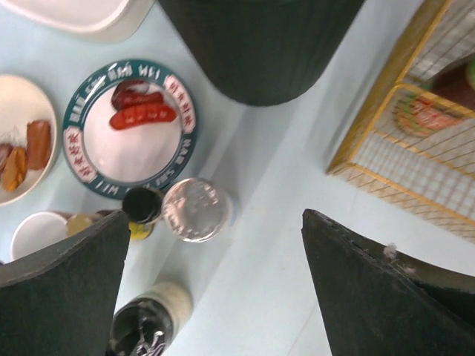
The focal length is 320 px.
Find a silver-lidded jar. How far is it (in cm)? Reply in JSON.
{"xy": [197, 203], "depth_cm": 28.5}
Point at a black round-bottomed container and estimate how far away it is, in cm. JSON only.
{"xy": [263, 42], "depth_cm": 24.3}
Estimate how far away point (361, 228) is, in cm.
40.0
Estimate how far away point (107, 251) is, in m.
0.119
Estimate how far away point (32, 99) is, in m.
0.484
